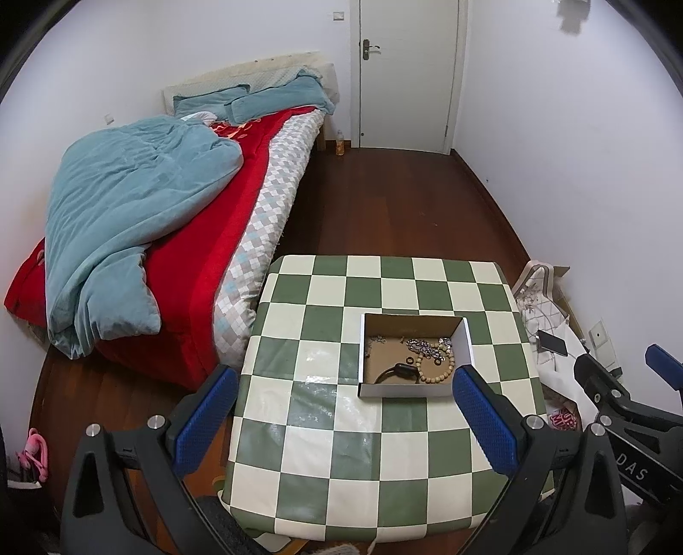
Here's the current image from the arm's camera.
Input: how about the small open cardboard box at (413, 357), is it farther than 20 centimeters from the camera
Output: yes
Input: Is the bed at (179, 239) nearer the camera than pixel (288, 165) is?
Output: yes
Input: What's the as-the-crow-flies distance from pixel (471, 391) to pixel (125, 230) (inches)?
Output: 27.8 inches
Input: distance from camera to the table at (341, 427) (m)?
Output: 0.373 meters
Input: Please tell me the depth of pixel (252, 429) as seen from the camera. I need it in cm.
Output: 36.5 centimeters
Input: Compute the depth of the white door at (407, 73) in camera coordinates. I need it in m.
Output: 1.555 meters
